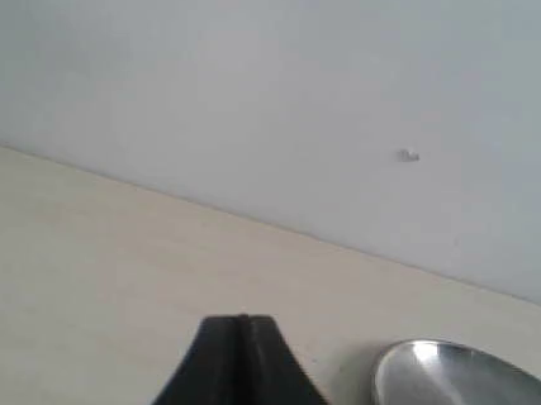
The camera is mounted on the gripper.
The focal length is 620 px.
- Tell me which of the spot at pixel <171, 65> and the spot at pixel <27, 281> sits nearer to the lens.
- The spot at pixel <27, 281>.
- Tell me which of the spot at pixel <157, 112> and the spot at pixel <153, 348> sits nearer to the lens.
- The spot at pixel <153, 348>.
- Give the depth of the spot at pixel <422, 114> relative to the camera. Report lengths in cm. A rough figure will do. Say it as you would aloud.
- Sixty-four centimetres.
- Find the depth of the spot at pixel <444, 185>. Report lengths in cm. A rough figure will do. Say it as you would aloud.
- Sixty-eight centimetres.
- Estimate the distance between the camera and the spot at pixel <477, 79>. Report lengths in cm. A rough figure will do. Say it as you would aloud.
- Sixty-two centimetres.
- Calculate the distance from the spot at pixel <477, 79> to the spot at pixel <157, 112>. Report lengths in cm. A rough figure will do. Say it as you would aloud.
- Thirty-two centimetres.
